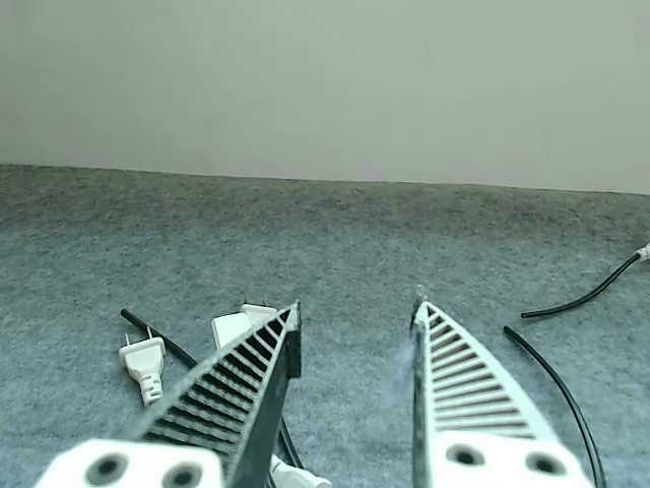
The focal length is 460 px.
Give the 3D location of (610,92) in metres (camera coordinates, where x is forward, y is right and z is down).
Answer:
(0.419, 0.261, -0.141)

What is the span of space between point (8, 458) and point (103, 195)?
248 millimetres

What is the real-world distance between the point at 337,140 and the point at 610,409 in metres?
0.311

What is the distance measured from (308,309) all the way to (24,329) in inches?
6.75

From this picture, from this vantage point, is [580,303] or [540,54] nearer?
[580,303]

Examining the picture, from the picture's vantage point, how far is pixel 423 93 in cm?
42.1

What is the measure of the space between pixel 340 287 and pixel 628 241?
0.268 meters

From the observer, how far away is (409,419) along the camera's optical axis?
0.242 metres

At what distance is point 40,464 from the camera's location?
0.210m

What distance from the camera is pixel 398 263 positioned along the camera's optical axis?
354 millimetres

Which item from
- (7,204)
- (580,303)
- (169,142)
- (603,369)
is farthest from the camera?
(169,142)

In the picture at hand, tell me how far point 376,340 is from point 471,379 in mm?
193

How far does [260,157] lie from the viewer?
457 millimetres

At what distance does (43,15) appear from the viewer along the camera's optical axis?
38.0cm

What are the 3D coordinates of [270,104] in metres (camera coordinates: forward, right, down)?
(0.426, -0.051, -0.132)

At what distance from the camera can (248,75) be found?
412 millimetres

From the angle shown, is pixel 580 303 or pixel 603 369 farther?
pixel 580 303

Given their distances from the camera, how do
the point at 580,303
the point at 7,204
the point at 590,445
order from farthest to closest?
the point at 7,204, the point at 580,303, the point at 590,445

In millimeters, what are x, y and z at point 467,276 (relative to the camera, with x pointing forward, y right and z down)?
(347, 108, 22)

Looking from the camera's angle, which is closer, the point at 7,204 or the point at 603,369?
the point at 603,369

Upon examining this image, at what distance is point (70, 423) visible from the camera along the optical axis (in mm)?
228

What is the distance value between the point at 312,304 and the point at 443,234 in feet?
0.481

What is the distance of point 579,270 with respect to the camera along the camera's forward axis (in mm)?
362
